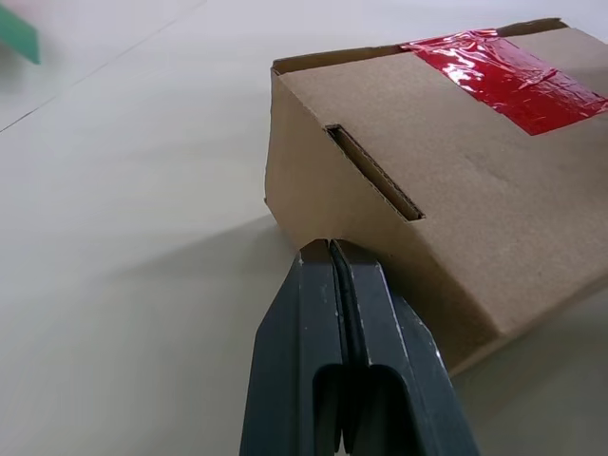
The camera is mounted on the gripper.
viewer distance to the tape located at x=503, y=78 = 13 cm
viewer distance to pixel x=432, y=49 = 13 cm
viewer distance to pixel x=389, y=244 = 9 cm
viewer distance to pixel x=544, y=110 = 12 cm
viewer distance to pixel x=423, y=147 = 10 cm
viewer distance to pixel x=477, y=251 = 8 cm
